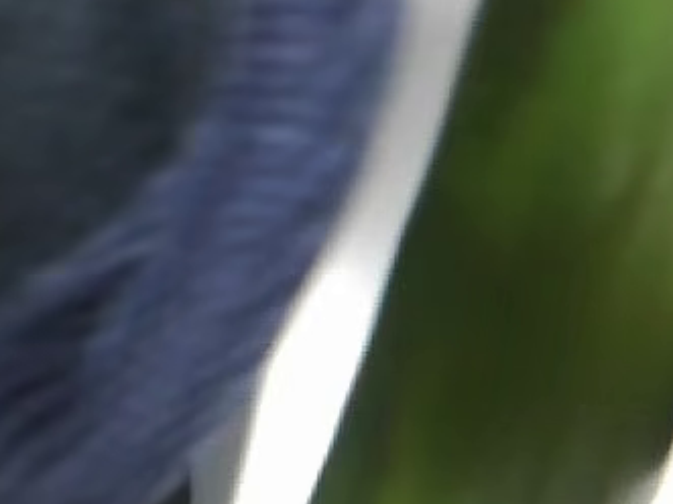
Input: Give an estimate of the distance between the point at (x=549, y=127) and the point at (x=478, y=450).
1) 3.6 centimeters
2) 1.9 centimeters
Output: 1
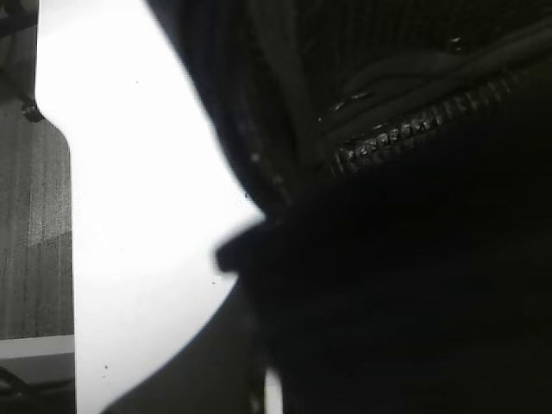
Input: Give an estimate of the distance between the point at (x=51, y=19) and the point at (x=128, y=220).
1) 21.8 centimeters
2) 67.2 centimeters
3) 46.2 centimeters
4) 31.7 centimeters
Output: 1
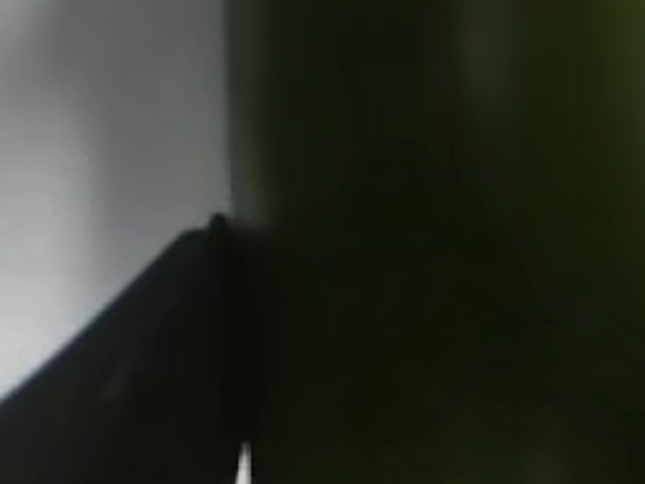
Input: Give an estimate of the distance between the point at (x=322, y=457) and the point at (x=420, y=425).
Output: 0.9 centimeters.
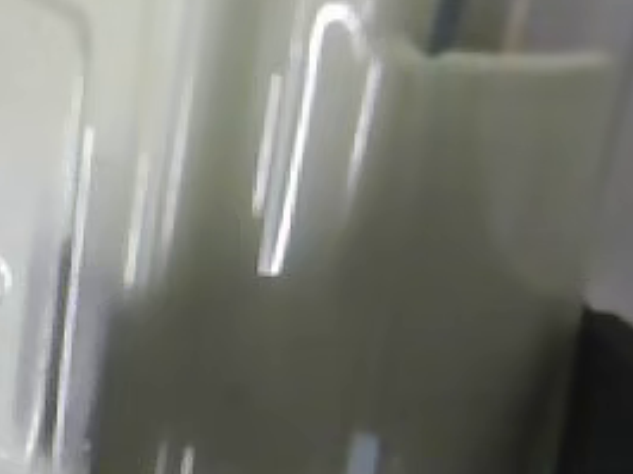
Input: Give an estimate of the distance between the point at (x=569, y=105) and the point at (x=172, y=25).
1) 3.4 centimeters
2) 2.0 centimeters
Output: 1
